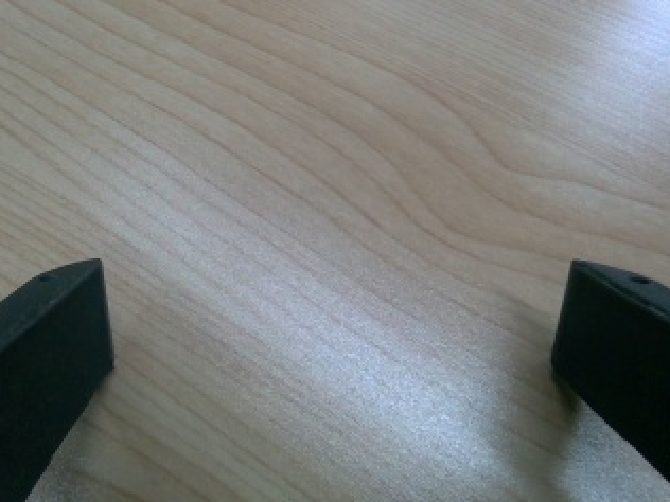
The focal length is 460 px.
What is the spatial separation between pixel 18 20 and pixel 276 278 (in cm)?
12.3

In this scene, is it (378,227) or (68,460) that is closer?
(68,460)

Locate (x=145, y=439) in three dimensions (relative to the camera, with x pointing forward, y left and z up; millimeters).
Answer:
(87, 37, -37)

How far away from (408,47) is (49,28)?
11.2 cm

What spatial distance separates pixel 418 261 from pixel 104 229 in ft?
0.25

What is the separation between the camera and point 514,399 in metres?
0.10

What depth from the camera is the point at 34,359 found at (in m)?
0.06

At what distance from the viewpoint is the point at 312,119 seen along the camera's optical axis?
0.13 m

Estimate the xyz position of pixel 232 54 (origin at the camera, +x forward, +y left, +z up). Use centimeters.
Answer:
(13.5, 3.1, 5.9)

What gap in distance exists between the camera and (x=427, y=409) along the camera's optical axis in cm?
9.5

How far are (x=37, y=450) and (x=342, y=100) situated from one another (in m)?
0.11

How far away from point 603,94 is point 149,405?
0.14 metres

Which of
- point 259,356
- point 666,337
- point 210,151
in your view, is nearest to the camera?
point 666,337

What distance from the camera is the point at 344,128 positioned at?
125mm

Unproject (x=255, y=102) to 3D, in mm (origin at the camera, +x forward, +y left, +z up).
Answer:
(127, 22, 42)

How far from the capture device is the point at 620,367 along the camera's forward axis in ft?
0.25

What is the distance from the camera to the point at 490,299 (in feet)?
0.35

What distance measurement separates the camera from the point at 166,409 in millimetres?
90

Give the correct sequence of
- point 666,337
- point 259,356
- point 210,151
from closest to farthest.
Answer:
1. point 666,337
2. point 259,356
3. point 210,151

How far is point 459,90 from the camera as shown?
0.14m

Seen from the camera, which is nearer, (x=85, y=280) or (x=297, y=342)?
(x=85, y=280)

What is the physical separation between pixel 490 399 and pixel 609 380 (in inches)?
0.97

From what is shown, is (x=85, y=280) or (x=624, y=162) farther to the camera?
(x=624, y=162)
